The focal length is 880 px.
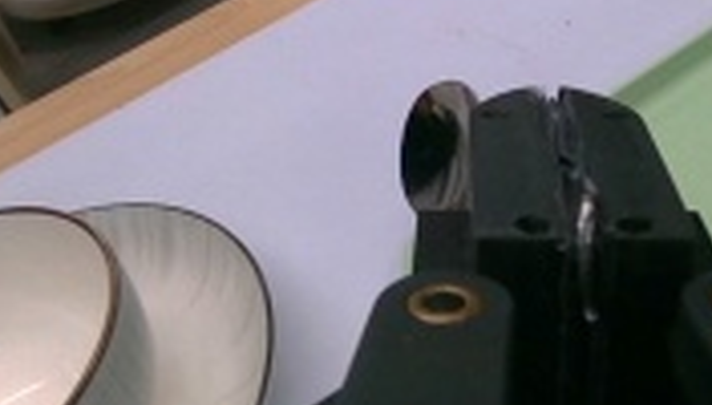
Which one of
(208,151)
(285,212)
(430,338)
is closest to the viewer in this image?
(430,338)

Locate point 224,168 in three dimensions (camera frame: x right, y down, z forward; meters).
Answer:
(-0.056, -0.016, 0.391)

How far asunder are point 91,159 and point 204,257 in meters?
0.136

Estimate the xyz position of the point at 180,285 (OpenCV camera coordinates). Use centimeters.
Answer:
(-6.2, 2.9, 32.9)

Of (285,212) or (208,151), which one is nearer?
(285,212)

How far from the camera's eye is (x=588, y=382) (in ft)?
0.275

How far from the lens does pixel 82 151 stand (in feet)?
1.427

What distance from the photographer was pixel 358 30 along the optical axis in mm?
440

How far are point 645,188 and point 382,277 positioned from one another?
0.230 metres

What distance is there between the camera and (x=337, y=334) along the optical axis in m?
0.303

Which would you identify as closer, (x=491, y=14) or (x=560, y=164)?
(x=560, y=164)

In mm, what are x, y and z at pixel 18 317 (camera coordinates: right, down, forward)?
(-102, 34, 286)

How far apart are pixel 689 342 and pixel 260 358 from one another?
210mm

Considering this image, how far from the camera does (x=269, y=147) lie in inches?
15.45

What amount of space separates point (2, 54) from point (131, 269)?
130.8cm

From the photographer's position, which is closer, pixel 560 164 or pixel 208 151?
pixel 560 164

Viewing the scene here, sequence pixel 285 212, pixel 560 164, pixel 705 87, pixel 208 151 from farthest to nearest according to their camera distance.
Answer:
1. pixel 208 151
2. pixel 285 212
3. pixel 705 87
4. pixel 560 164

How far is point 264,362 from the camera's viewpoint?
0.860 feet

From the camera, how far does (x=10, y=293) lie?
0.286 meters

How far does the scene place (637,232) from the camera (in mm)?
82

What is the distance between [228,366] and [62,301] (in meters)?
0.055

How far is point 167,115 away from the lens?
43.6cm

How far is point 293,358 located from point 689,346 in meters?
0.241
